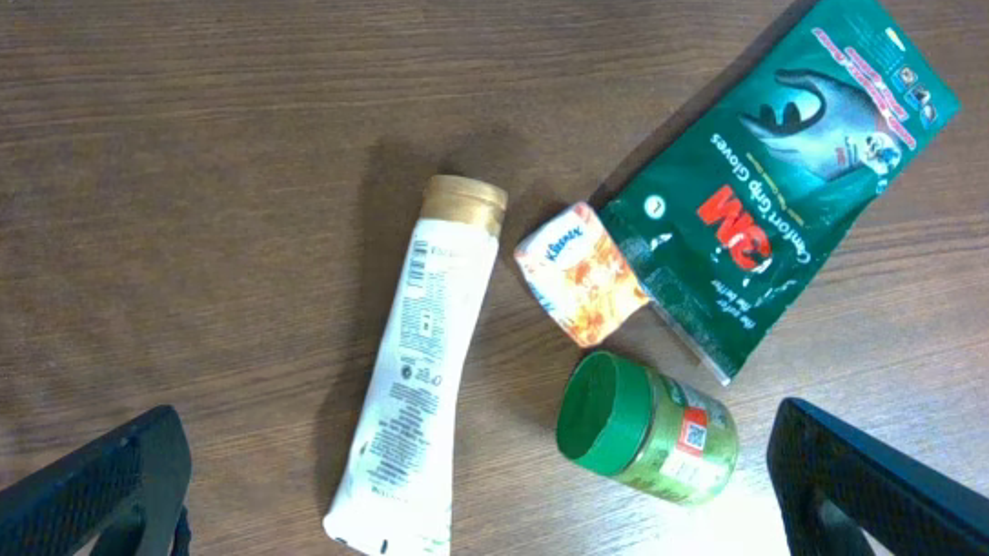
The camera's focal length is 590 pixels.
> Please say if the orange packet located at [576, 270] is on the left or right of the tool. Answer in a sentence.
For alignment with the orange packet located at [576, 270], the direction of travel is right.
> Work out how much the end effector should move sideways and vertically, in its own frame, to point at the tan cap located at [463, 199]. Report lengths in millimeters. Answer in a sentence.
To line the gripper up with the tan cap located at [463, 199] in its own frame, it should move 10 mm to the left and 55 mm down.
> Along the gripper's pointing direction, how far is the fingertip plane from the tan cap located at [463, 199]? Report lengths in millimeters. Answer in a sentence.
Along the gripper's pointing direction, the tan cap located at [463, 199] lies ahead of the fingertips by 226 mm.
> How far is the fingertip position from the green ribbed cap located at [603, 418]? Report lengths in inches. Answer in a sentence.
From the fingertips, the distance to the green ribbed cap located at [603, 418] comes to 9.4 in.
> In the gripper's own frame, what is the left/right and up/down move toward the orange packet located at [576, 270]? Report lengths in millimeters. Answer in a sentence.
Aligning the claw with the orange packet located at [576, 270] in the gripper frame takes 56 mm to the right and 105 mm down.
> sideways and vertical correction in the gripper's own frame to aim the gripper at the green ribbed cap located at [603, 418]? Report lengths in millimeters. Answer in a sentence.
In the gripper's own frame, pointing the fingers straight at the green ribbed cap located at [603, 418] calls for a shift of 66 mm to the right and 157 mm down.
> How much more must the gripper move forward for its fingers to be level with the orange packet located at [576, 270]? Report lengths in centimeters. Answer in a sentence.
Along the tool axis, the orange packet located at [576, 270] sits beyond the tool tip by 23.5 cm.
